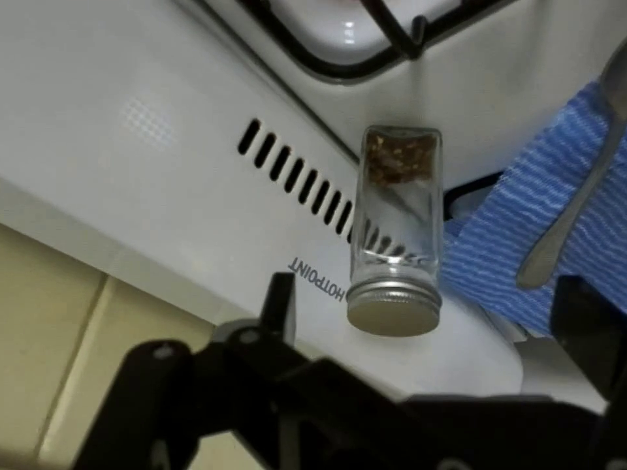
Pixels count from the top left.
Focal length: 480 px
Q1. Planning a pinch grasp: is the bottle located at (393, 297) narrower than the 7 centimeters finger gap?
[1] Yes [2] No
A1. 1

